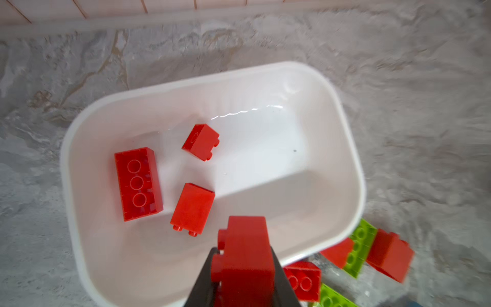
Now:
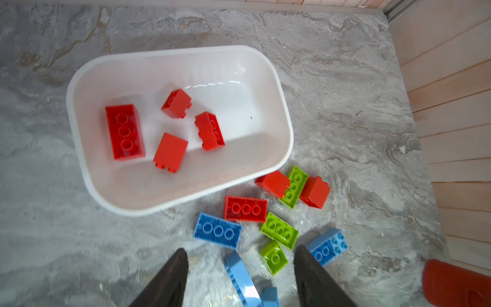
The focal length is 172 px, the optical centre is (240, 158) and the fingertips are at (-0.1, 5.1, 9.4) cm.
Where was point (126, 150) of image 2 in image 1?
[139, 207]
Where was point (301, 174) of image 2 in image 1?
[366, 226]
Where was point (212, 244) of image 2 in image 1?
out of view
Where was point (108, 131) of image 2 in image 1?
[117, 183]
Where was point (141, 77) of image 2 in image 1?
[157, 113]
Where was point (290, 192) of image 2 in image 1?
[351, 254]
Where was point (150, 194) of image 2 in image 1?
[168, 259]
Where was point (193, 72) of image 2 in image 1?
[222, 100]
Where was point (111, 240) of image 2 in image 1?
out of view
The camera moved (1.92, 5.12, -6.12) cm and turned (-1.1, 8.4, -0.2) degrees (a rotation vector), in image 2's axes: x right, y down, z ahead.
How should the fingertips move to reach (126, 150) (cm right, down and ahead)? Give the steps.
Match in image 1: (139, 207)
Lens distortion: small
With the camera's turn undone = (139, 207) rotated by (1.1, -8.4, 0.2) degrees = (102, 208)
Shift in y = 208 - 150 = 58 px
Pixels from centre = 208 - 158 = 50 px
Depth = (focal length * move down - pixels from centre * move ahead) / shift = (172 * 5.12 - 50 * (-6.12)) / 58 = (880.64 - (-306)) / 58 = 1186.64 / 58 = 20.5 cm
Right of the camera = (x - centre x) * depth / focal length = (126 - 240) * 20.5 / 172 = -13.6 cm
Down from the camera = (y - centre y) * depth / focal length = (150 - 158) * 20.5 / 172 = -1.0 cm
From the fingertips = (right, down, depth) - fingertips = (-13.6, -1.0, 20.5) - (-0.1, 5.1, 9.4) = (-13.5, -6.1, 11.1) cm
Between the fingers? no
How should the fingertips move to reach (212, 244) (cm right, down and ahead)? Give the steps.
Match in image 1: out of view, so can't triangulate
Depth ~ 25.8 cm
Right of the camera ~ -4.1 cm
Down from the camera ~ 12.0 cm
From the fingertips = (right, down, depth) - fingertips = (-4.1, 12.0, 25.8) - (-0.1, 5.1, 9.4) = (-4.0, 6.9, 16.4) cm
Between the fingers? no
